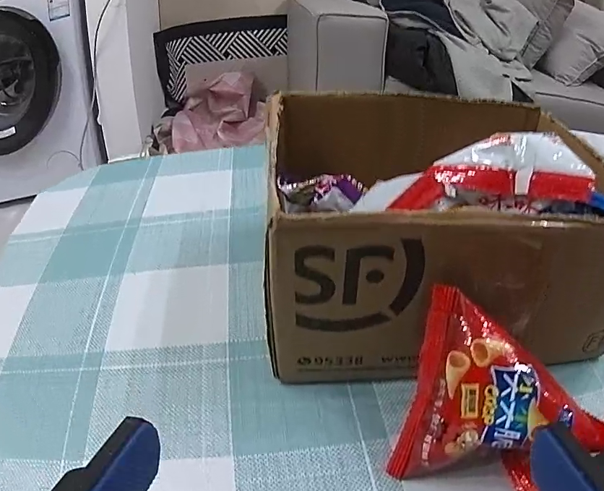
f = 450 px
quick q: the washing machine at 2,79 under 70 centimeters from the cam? no
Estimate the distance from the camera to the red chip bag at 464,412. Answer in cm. about 19.4 centimeters
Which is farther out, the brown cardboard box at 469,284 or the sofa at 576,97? the sofa
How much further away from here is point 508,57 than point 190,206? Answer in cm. about 101.8 centimeters
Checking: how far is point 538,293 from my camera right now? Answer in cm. about 22.6 centimeters
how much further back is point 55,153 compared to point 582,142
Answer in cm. about 127.5 centimeters
